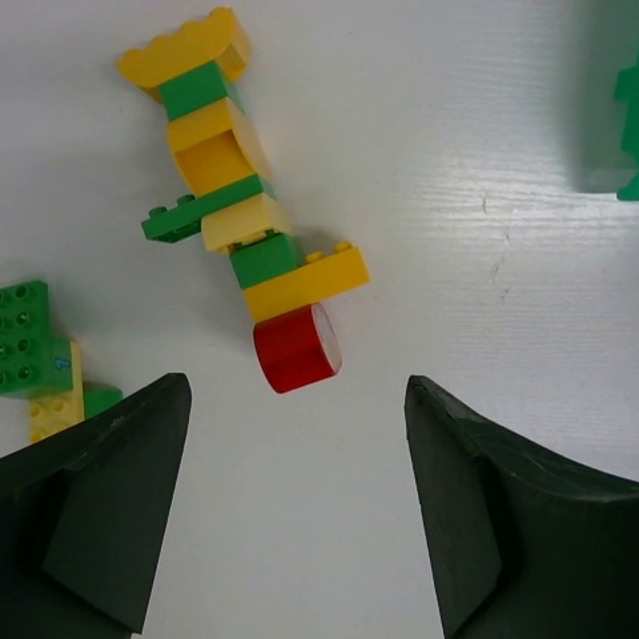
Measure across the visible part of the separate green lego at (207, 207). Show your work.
Physical span ≈ 6.5 cm
Opposite edges: (144, 234), (267, 182)
Span in pixels = √((267 − 144)² + (234 − 182)²) = 134 px
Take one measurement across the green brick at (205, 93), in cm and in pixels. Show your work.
Physical span ≈ 3.3 cm
Opposite edges: (167, 110), (231, 83)
Span in pixels = √((231 − 167)² + (110 − 83)²) = 69 px
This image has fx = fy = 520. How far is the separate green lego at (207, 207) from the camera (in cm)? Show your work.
Distance = focal length × physical span ÷ span in pixels = 520 × 6.5 ÷ 134 = 25.2 cm
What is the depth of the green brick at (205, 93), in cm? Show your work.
Distance = focal length × physical span ÷ span in pixels = 520 × 3.3 ÷ 69 = 24.9 cm
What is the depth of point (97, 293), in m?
0.319
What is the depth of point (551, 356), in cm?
31.7
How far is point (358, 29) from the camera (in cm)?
27.0
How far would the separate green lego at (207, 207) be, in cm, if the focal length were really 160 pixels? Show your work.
Distance = focal length × physical span ÷ span in pixels = 160 × 6.5 ÷ 134 = 7.8 cm
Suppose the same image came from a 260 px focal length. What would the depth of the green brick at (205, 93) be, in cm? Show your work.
Distance = focal length × physical span ÷ span in pixels = 260 × 3.3 ÷ 69 = 12.4 cm
